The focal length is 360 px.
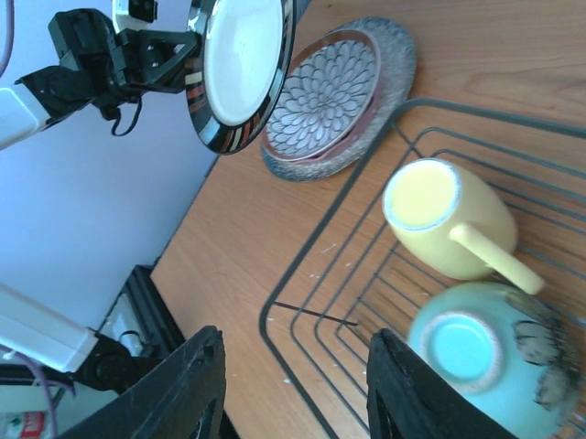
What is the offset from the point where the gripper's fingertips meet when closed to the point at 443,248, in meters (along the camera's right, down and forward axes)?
(0.105, -0.011, 0.157)

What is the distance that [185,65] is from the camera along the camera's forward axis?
0.45m

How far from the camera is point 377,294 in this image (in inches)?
15.20

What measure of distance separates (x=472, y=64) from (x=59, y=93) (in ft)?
1.64

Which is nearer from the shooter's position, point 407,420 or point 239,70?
point 407,420

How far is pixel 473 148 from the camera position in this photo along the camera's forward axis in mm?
372

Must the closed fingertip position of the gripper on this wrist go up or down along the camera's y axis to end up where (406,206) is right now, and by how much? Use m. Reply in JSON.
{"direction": "up", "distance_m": 0.041}

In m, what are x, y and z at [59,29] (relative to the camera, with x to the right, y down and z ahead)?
(-0.303, -0.244, 0.459)

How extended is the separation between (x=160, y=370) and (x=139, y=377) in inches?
20.26

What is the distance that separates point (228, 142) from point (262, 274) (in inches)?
8.41

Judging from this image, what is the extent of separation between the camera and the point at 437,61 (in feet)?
1.46

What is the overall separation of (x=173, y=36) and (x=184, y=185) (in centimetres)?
39.3

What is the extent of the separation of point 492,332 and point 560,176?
17.2cm

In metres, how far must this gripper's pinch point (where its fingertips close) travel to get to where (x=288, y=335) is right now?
0.37

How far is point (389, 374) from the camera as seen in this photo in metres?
0.08

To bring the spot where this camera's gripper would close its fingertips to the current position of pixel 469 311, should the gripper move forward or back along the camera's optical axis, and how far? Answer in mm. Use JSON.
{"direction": "forward", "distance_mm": 150}

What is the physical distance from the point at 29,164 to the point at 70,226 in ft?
0.45

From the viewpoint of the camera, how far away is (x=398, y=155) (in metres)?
0.43

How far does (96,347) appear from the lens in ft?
1.55

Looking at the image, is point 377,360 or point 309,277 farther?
point 309,277

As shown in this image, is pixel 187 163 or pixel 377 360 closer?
pixel 377 360

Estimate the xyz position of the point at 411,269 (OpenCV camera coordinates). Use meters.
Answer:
(0.124, 0.054, 0.372)

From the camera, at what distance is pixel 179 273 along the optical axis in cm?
66.9

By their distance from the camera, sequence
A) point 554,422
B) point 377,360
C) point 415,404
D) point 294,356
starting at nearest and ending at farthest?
point 415,404 → point 377,360 → point 554,422 → point 294,356

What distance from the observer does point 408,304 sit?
0.36 m

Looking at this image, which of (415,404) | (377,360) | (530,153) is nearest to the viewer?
(415,404)

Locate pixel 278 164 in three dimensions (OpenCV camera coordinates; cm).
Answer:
(-2.1, -8.0, 53.7)
